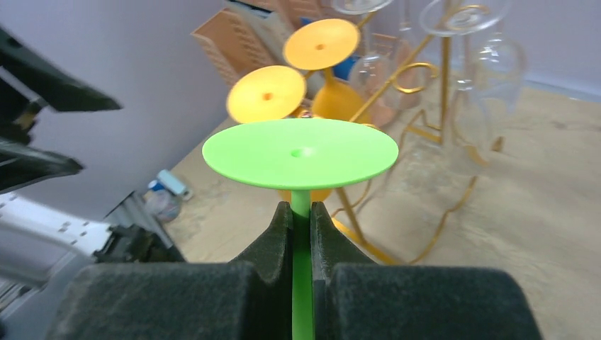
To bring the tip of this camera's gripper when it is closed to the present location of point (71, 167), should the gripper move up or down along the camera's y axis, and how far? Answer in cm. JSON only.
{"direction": "up", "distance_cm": 2.1}

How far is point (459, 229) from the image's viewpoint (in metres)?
0.489

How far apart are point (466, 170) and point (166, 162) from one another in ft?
2.478

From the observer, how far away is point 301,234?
0.113 m

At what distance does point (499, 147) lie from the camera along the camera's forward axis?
544mm

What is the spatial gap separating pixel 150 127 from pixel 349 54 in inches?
26.82

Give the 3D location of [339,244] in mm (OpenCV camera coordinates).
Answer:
(10, 20, 91)

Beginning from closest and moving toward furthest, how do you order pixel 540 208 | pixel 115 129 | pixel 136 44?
pixel 540 208 < pixel 136 44 < pixel 115 129

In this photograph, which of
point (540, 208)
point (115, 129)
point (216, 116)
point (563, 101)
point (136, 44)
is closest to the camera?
point (540, 208)

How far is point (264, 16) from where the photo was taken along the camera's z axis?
1.578 feet

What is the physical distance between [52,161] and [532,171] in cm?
62.0

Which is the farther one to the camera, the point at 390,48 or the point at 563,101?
the point at 390,48

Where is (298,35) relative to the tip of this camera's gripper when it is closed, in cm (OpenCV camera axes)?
(-0.6, -15.9, 16.7)

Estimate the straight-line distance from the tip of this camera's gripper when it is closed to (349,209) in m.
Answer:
0.244

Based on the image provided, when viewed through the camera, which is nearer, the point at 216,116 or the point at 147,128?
the point at 147,128

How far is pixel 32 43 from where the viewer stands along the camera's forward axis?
0.584 meters

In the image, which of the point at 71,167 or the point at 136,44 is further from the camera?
the point at 136,44

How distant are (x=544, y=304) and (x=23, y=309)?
1063mm

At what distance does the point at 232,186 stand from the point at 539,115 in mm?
638

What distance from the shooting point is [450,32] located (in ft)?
0.851

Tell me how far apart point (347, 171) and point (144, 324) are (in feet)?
0.267

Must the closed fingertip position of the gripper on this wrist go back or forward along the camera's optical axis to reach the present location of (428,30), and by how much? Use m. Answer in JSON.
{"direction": "forward", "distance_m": 0.119}

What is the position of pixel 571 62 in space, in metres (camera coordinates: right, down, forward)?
(0.474, -0.201, 0.543)

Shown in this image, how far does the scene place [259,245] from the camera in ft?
0.297

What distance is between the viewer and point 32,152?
0.208 m

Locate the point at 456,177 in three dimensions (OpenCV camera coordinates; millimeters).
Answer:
(265, 4, 541)

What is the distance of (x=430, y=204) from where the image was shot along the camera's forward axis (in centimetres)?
53.0
